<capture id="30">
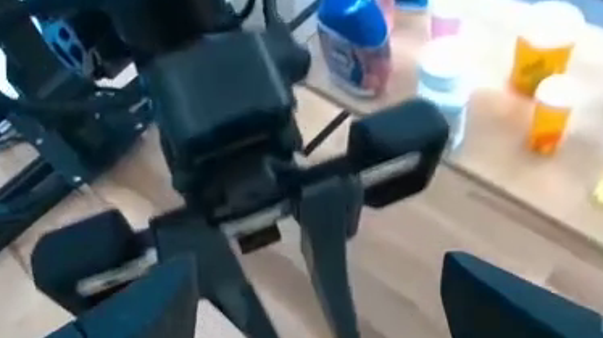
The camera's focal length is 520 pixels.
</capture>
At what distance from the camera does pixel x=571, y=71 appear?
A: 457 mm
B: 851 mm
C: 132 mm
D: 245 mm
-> A: 457 mm
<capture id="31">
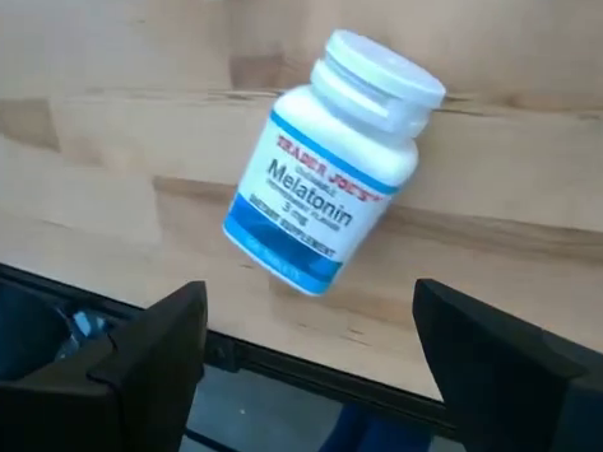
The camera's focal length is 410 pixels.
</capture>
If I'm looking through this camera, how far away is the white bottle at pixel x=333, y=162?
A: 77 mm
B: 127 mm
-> B: 127 mm
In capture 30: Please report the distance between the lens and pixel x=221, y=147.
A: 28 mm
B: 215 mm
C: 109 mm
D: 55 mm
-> B: 215 mm
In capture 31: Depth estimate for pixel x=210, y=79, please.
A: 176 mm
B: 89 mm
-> A: 176 mm
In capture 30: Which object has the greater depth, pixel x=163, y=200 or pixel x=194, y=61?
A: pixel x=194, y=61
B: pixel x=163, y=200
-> B: pixel x=163, y=200
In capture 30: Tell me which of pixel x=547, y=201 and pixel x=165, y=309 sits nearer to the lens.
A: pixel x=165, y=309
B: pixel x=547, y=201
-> A: pixel x=165, y=309
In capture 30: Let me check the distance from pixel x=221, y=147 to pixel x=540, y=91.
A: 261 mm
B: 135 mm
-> A: 261 mm
